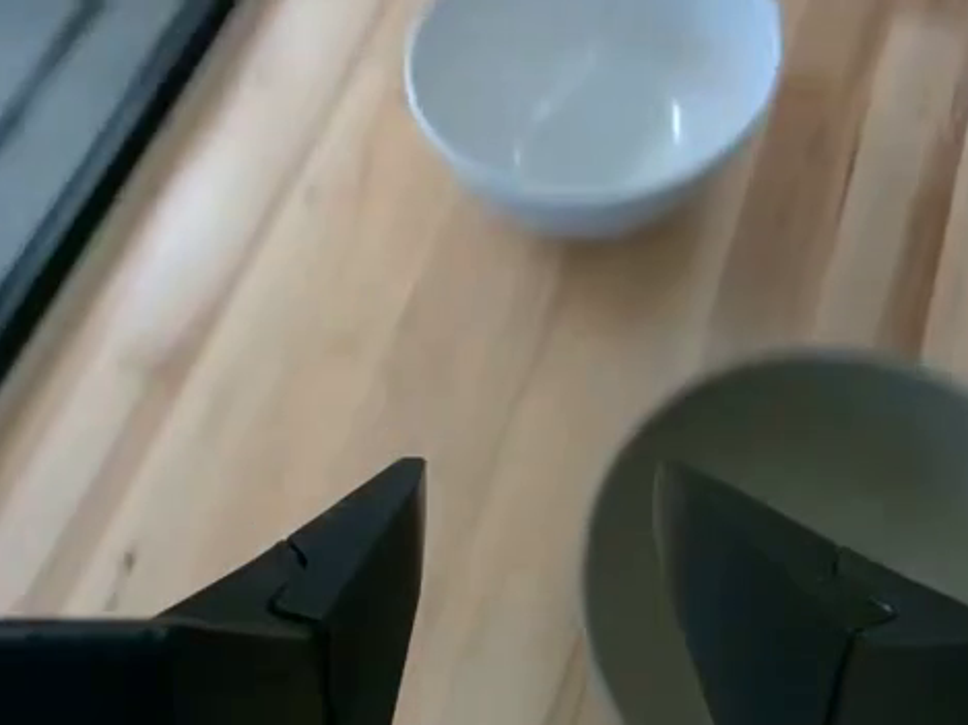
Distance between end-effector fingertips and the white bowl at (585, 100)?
The fingertips are 25.0 cm from the white bowl at (585, 100).
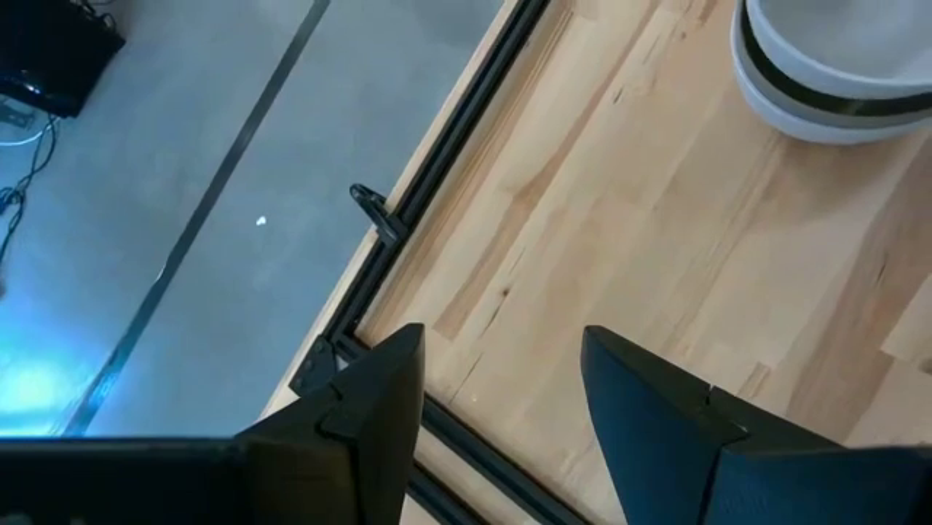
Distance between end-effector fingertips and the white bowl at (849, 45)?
The fingertips are 37.5 cm from the white bowl at (849, 45).
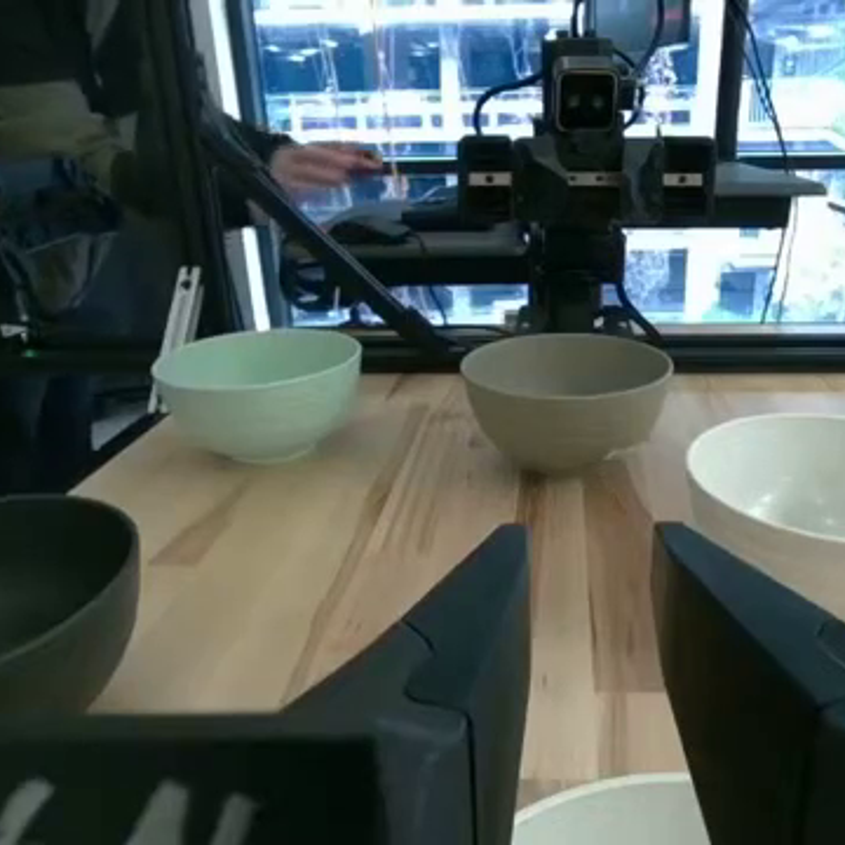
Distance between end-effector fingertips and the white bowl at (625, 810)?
The fingertips are 14.3 cm from the white bowl at (625, 810).
